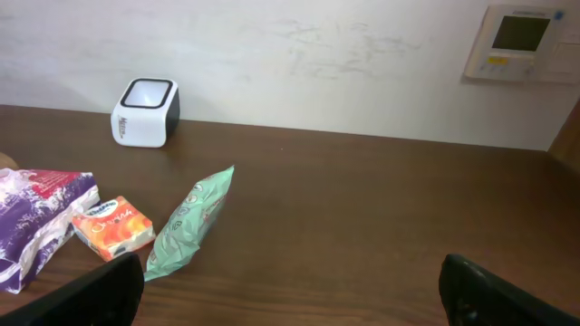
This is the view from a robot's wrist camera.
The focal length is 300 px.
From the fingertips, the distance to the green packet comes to 20 cm.
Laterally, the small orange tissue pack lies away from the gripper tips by 18 cm left.
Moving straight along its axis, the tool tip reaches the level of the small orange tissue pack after 17 cm.
